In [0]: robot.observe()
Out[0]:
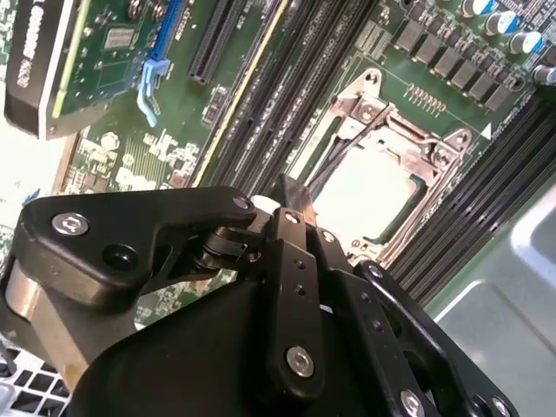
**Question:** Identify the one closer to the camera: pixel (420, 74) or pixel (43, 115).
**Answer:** pixel (43, 115)

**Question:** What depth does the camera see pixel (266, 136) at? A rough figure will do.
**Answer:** 162 millimetres

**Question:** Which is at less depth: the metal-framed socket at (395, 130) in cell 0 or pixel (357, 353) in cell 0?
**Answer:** pixel (357, 353) in cell 0

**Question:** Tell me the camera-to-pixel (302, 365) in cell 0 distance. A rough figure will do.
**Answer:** 62 millimetres

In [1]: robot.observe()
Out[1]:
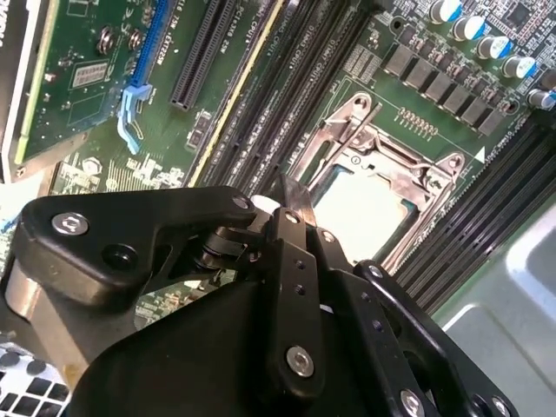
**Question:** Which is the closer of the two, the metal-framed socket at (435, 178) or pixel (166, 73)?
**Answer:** pixel (166, 73)

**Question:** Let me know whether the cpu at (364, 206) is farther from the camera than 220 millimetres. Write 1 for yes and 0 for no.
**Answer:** 0

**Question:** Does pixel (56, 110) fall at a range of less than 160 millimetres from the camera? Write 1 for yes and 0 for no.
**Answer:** 1

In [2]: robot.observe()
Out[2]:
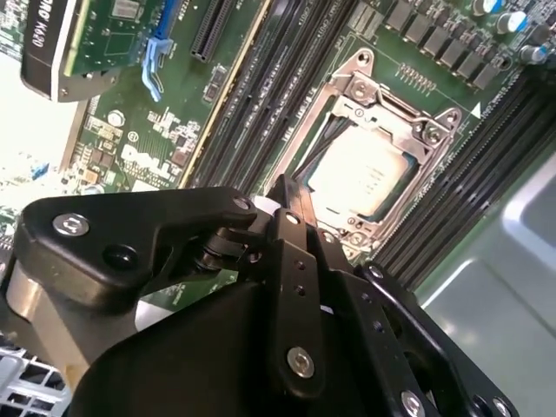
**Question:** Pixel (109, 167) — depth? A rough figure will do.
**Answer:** 181 millimetres

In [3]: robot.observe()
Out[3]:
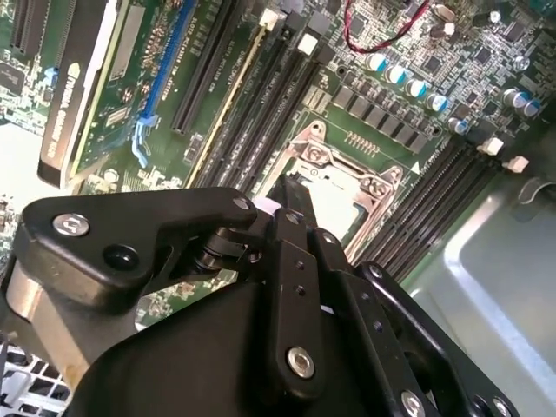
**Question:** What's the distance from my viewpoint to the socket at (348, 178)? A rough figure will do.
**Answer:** 203 millimetres

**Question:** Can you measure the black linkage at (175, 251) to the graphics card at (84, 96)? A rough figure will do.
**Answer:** 67 millimetres

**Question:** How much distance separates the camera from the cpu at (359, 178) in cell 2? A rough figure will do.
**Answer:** 181 millimetres

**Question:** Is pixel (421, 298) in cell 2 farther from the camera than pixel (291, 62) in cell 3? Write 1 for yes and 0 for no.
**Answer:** 1

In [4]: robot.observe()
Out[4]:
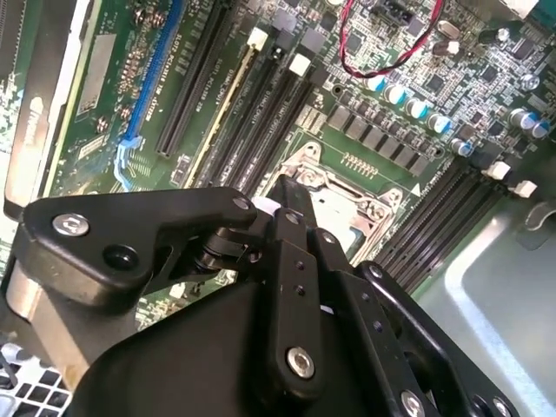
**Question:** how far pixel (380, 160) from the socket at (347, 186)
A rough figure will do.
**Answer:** 22 millimetres

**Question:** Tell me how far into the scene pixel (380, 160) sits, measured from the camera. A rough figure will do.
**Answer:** 186 millimetres

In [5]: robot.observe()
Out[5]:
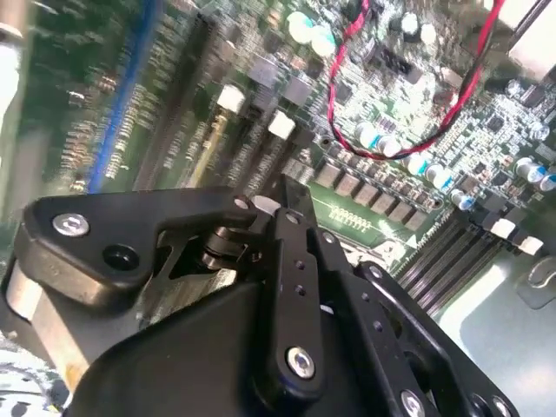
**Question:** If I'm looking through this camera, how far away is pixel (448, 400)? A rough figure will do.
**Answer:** 82 millimetres

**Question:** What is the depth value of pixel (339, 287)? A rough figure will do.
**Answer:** 93 millimetres

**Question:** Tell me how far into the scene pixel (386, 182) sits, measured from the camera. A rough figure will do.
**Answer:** 159 millimetres

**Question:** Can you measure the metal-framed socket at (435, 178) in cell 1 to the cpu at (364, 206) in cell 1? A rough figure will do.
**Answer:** 36 millimetres

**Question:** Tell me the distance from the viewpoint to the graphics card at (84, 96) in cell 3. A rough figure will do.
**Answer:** 116 millimetres

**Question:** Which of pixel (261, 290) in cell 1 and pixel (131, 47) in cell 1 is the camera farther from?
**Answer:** pixel (131, 47) in cell 1

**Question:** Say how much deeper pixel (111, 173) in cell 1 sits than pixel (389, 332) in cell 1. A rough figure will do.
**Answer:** 76 millimetres

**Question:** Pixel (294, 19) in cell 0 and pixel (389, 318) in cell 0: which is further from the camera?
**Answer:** pixel (294, 19) in cell 0

